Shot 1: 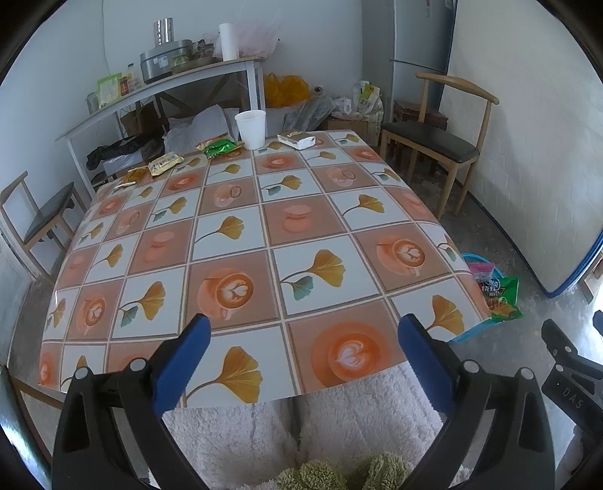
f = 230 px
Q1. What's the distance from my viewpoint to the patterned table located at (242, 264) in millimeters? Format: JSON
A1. {"value_mm": 255}

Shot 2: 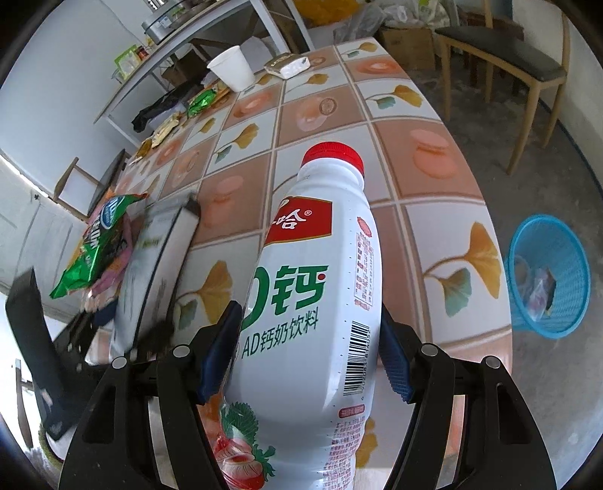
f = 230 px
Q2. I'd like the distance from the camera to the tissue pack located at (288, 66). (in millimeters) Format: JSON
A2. {"value_mm": 285}

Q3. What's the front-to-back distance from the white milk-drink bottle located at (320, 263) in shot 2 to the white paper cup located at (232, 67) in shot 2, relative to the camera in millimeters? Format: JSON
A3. {"value_mm": 211}

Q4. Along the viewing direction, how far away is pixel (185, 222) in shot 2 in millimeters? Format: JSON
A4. {"value_mm": 201}

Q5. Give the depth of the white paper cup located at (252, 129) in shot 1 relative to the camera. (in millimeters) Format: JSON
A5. {"value_mm": 463}

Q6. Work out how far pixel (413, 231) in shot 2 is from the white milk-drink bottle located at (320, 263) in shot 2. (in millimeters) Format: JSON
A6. {"value_mm": 81}

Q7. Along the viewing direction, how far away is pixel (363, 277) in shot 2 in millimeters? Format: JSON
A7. {"value_mm": 88}

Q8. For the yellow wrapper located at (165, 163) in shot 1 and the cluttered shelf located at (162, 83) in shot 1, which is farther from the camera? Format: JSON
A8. {"value": "cluttered shelf"}

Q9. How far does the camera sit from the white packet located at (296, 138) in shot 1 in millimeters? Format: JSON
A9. {"value_mm": 477}

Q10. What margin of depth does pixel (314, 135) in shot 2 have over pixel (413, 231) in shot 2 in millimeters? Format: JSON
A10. {"value_mm": 77}

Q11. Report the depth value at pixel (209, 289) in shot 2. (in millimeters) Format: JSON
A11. {"value_mm": 179}

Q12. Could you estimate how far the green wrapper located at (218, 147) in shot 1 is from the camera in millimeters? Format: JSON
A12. {"value_mm": 461}

